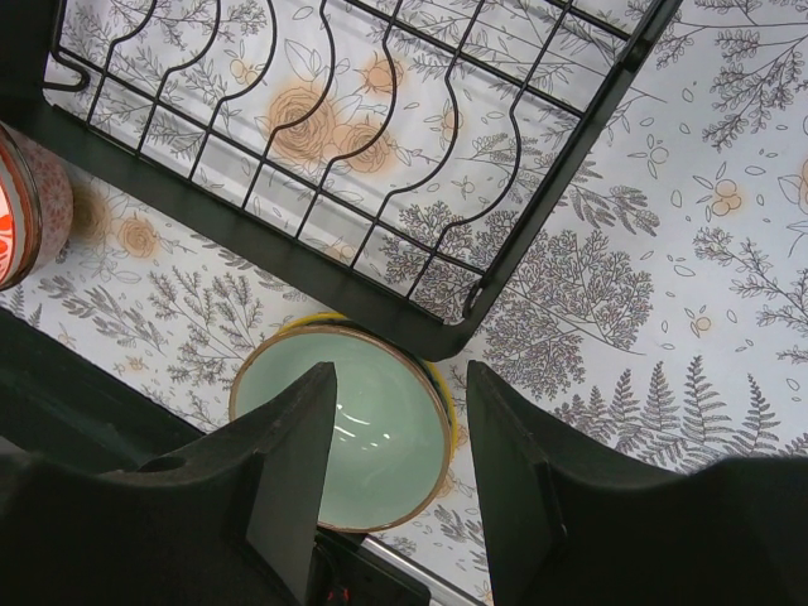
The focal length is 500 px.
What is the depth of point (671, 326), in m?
0.27
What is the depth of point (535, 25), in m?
0.24
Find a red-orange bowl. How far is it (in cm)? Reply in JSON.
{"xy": [25, 208], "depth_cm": 26.8}
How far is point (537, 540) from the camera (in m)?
0.07
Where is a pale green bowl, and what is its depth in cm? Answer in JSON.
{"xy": [366, 429], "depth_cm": 29.0}
